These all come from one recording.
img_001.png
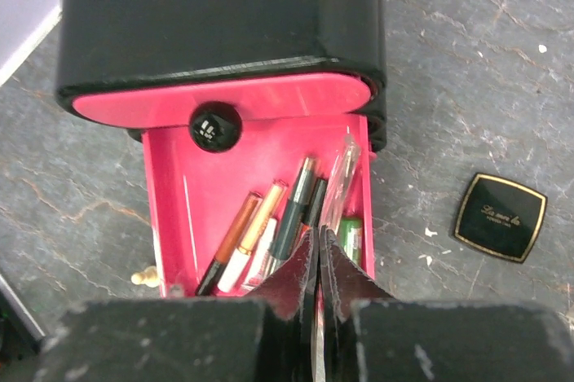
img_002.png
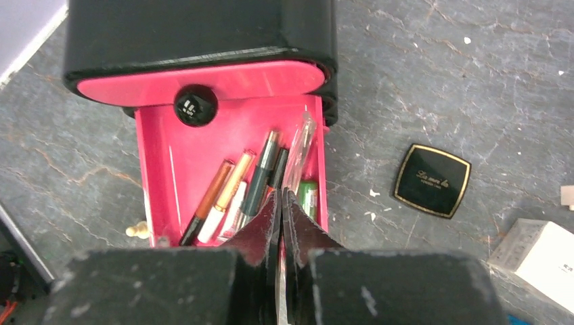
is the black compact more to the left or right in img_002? right
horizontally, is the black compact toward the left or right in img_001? right
